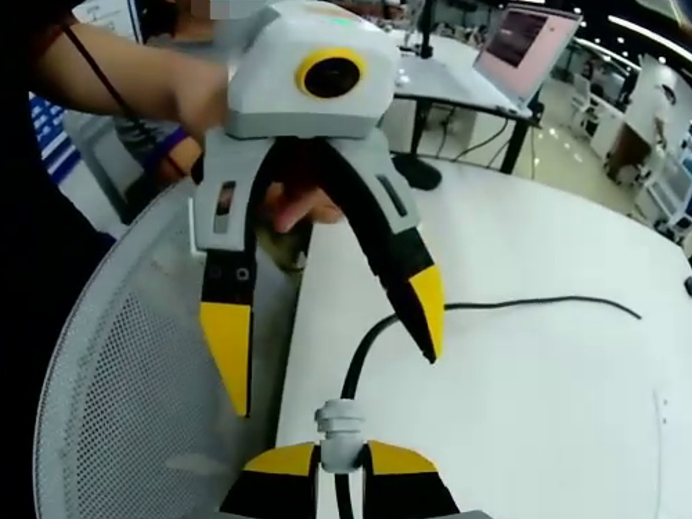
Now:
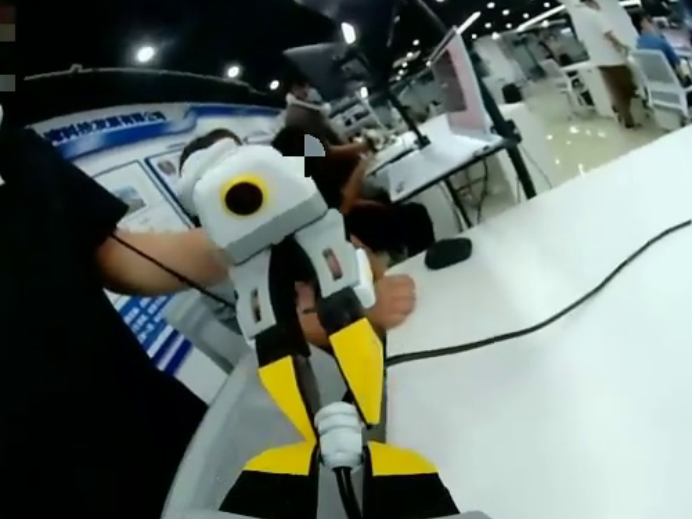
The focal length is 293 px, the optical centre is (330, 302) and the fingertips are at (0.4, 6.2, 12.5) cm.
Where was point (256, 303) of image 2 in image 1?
[226, 200]
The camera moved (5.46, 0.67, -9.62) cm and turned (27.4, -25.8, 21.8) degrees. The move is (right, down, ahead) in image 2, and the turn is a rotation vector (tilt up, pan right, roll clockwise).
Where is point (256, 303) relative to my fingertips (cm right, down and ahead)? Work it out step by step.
Match in image 1: (226, 200)
Lens distortion: small
Without the rotation = (226, 200) rotated by (-27.4, 25.8, -21.8) degrees = (361, 363)
Disparity in x = 361 − 256 = 105 px
Pixels from centre = 361 − 330 = 31 px
Depth = (focal length × move right − pixels from centre × move ahead) / disparity = (293 × 5.46 − 31 × (-9.62)) / 105 = (1599.78 − (-298.22)) / 105 = 1898 / 105 = 18.1 cm
Right of the camera = (x − centre x) × depth / focal length = (256 − 330) × 18.1 / 293 = -4.6 cm
Down from the camera = (y − centre y) × depth / focal length = (303 − 302) × 18.1 / 293 = 0.1 cm
Offset = (right, down, depth) − fingertips = (-4.6, 0.1, 18.1) − (0.4, 6.2, 12.5) = (-5.0, -6.1, 5.6) cm
Between the fingers? no
